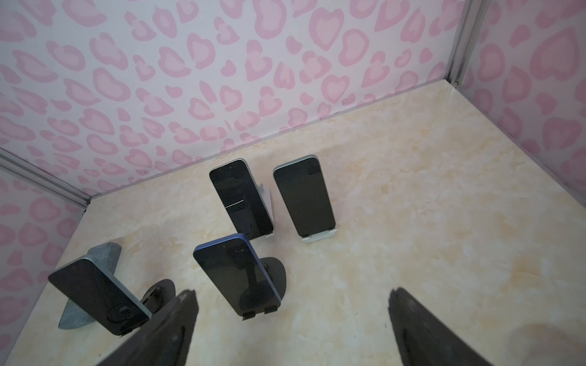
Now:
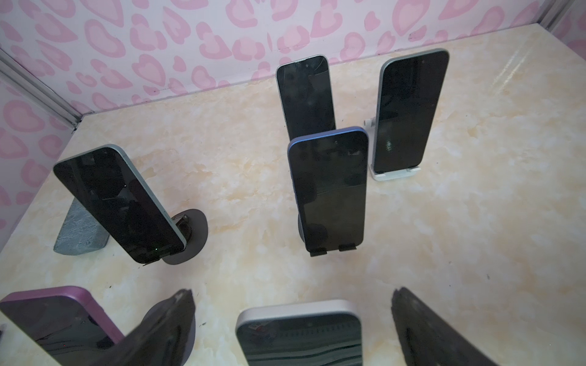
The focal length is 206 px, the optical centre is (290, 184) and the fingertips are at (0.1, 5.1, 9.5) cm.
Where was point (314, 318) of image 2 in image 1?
out of view
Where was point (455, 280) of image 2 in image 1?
[359, 330]
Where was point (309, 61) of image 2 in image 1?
[231, 166]
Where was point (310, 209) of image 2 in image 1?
[234, 284]
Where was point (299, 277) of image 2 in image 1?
[240, 336]
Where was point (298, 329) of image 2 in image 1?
out of view
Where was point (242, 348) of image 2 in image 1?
out of view
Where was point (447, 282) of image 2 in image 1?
[353, 333]
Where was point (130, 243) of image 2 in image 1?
[107, 321]
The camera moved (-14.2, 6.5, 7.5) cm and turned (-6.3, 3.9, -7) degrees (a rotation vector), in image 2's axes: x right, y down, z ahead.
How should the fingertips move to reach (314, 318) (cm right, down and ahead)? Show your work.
Same point in image 1: out of view, so can't triangulate
Estimated depth ~ 10.9 cm
Right of the camera ~ 1.3 cm
Down from the camera ~ 6.7 cm
From the fingertips = (right, down, depth) - fingertips = (1.3, 6.7, 10.9) - (0.1, 5.1, 9.5) = (1.2, 1.6, 1.4) cm
Between the fingers? no
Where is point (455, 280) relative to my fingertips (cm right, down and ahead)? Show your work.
Same point in image 1: (359, 330)
Lens distortion: small
Without the rotation = (359, 330) rotated by (6.3, -3.9, 7) degrees = (324, 302)
Disparity in x = 324 - 455 = -131 px
Pixels from centre = 324 - 290 = 34 px
Depth = (focal length * move right - pixels from centre * move ahead) / disparity = (206 * (-14.2) - 34 * 7.5) / (-131) = (-2925.2 - 255) / (-131) = -3180.2 / (-131) = 24.3 cm
Right of the camera ~ 19.6 cm
Down from the camera ~ 10.6 cm
From the fingertips = (right, down, depth) - fingertips = (19.6, 10.6, 24.3) - (0.1, 5.1, 9.5) = (19.5, 5.5, 14.8) cm
Between the fingers? no
